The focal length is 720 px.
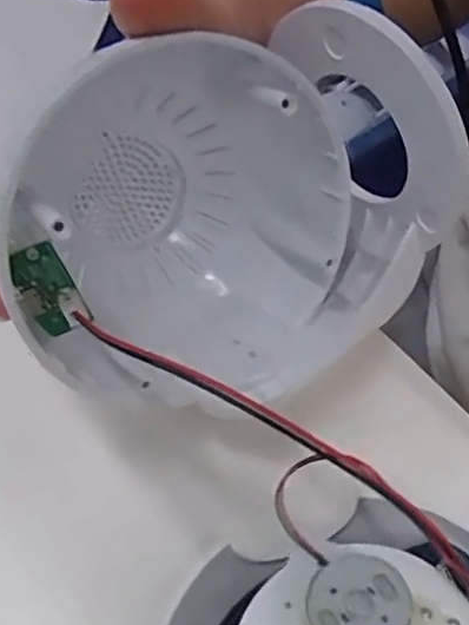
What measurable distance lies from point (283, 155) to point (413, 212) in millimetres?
47

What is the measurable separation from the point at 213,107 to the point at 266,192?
0.03 m

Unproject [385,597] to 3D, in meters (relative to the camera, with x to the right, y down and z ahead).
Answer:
(0.034, 0.064, 0.158)

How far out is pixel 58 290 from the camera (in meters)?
0.21

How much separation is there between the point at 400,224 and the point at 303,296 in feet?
0.14

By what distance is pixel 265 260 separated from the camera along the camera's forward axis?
0.850ft

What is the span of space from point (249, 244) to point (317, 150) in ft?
0.15

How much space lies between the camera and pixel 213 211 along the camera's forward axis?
0.26m

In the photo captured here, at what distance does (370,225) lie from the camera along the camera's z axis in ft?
0.82

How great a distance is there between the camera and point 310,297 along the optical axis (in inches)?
9.79

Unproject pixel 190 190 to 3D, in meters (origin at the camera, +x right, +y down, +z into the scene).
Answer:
(-0.015, -0.043, 0.260)

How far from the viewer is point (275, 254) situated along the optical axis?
0.26m

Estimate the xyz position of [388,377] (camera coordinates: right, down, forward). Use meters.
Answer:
(0.055, 0.023, 0.252)

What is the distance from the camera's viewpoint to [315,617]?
0.16 m

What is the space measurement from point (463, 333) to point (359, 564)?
0.20 m

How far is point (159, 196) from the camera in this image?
25.8cm

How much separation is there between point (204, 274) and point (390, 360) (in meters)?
0.07

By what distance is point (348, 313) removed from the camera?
0.25 m
